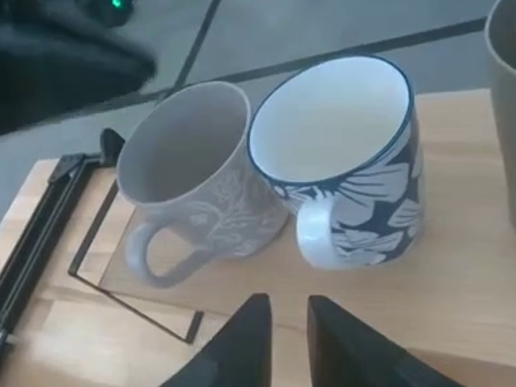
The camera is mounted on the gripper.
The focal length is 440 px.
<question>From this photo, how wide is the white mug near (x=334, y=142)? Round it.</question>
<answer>About 0.07 m.</answer>
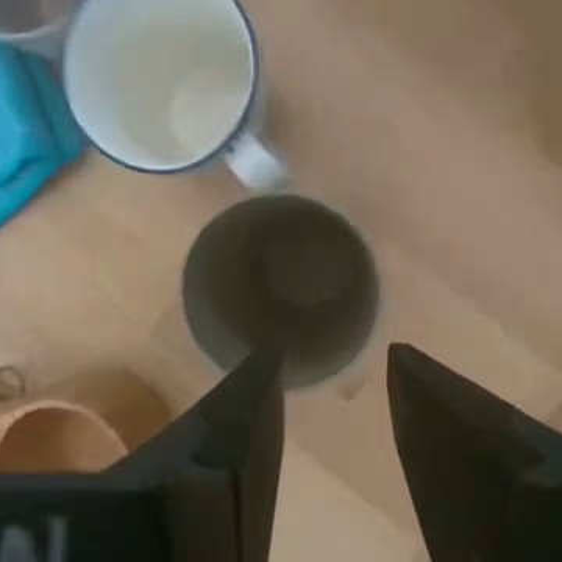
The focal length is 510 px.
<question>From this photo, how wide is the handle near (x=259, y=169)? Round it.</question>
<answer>About 0.02 m.</answer>
